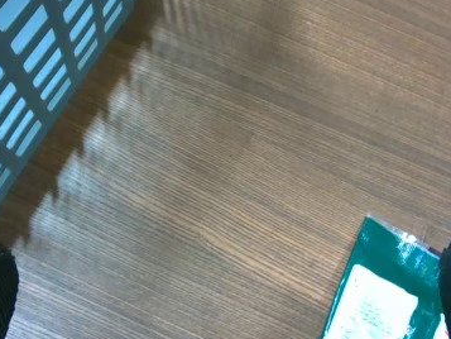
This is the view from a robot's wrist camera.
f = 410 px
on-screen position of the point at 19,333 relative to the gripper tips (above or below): below
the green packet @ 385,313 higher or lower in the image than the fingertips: lower
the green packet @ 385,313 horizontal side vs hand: right
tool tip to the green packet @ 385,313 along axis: 13.7 cm
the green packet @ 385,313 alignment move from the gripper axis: right by 11.4 cm; down by 18.8 cm
